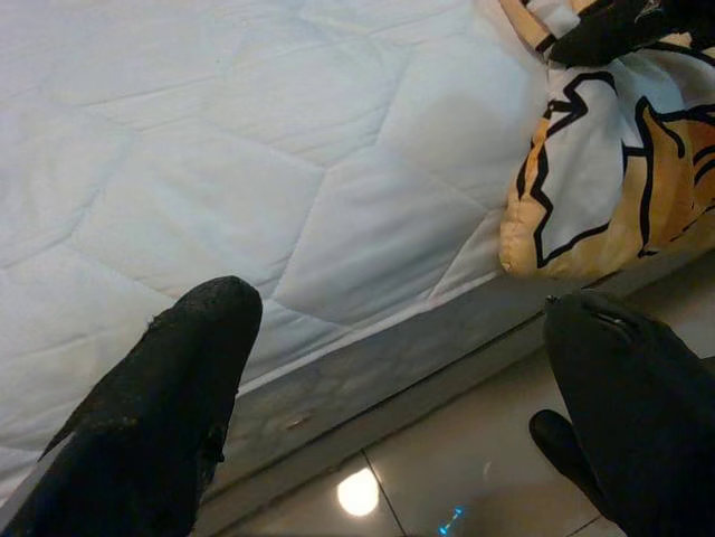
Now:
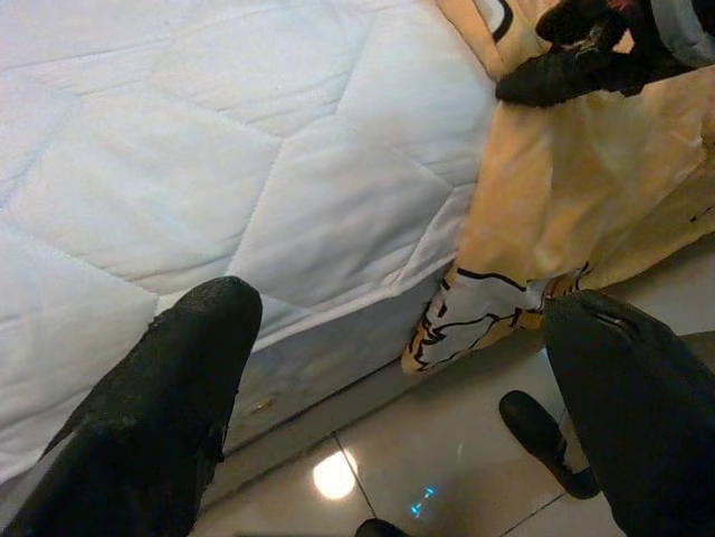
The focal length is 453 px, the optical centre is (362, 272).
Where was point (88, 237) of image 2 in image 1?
[148, 262]
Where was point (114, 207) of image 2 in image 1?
[171, 234]
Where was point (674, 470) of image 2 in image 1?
on the gripper
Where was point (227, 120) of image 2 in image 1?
[274, 151]
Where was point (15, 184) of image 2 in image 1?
[82, 213]
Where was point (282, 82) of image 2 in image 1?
[325, 115]
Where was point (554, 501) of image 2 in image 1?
[589, 524]
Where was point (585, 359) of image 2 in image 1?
on the gripper
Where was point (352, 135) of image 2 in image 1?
[391, 164]
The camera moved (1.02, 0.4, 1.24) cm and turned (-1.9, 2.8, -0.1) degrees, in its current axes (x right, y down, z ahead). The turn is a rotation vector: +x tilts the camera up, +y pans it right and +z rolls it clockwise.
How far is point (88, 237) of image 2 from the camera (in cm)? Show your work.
Same point in image 1: (148, 262)
Lens distortion: small
Without the rotation = (148, 262) rotated by (1.9, -2.8, 0.1) degrees = (120, 246)
Disparity in x = 120 - 88 = 32 px
Pixels from centre = 120 - 362 = -242 px
Depth = (focal length · move right - pixels from centre · move ahead) / disparity = (453 · 1.02 - (-242) · 1.24) / 32 = (462.06 - (-300.08)) / 32 = 762.14 / 32 = 23.8 cm
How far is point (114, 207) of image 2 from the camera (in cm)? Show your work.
Same point in image 1: (171, 234)
Lens distortion: small
Without the rotation = (171, 234) rotated by (1.9, -2.8, 0.1) degrees = (144, 217)
Disparity in x = 144 - 114 = 30 px
Pixels from centre = 144 - 362 = -218 px
Depth = (focal length · move right - pixels from centre · move ahead) / disparity = (453 · 1.02 - (-218) · 1.24) / 30 = (462.06 - (-270.32)) / 30 = 732.38 / 30 = 24.4 cm
